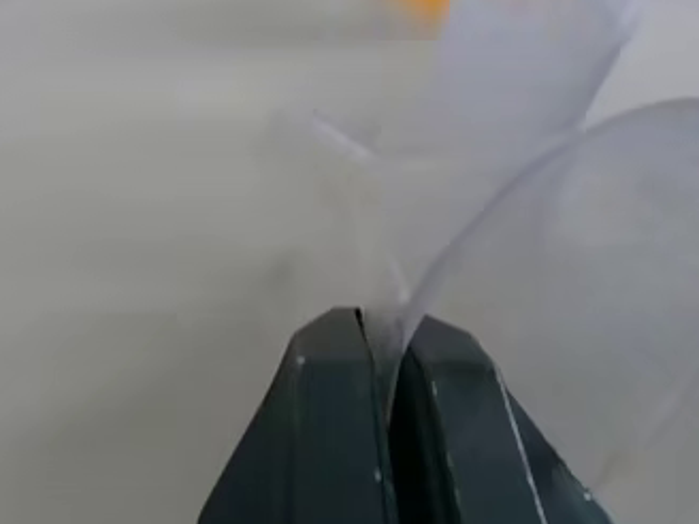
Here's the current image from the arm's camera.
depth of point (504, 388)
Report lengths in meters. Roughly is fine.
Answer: about 0.07 meters
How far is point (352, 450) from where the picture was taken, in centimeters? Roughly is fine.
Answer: about 7 centimeters
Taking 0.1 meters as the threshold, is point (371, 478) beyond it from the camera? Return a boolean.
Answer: false
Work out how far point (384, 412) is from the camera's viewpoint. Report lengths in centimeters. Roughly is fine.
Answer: about 8 centimeters
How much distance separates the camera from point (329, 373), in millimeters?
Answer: about 74 millimeters
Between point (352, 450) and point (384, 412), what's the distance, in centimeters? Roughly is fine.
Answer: about 1 centimeter
